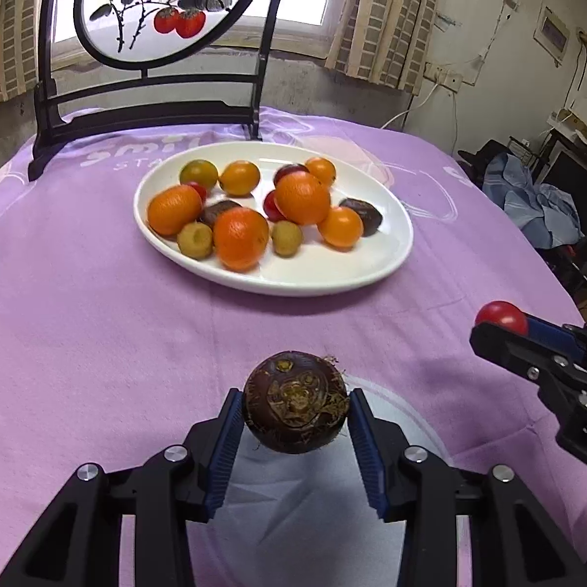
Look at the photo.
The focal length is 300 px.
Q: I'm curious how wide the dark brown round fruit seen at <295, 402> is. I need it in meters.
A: 0.040 m
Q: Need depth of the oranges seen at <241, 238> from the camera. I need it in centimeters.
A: 19.0 cm
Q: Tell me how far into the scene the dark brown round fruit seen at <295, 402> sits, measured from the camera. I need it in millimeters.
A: 105 mm
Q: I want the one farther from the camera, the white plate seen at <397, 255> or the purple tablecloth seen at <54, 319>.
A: the white plate
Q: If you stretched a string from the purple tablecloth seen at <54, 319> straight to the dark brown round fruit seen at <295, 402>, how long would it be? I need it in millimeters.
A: 185 mm
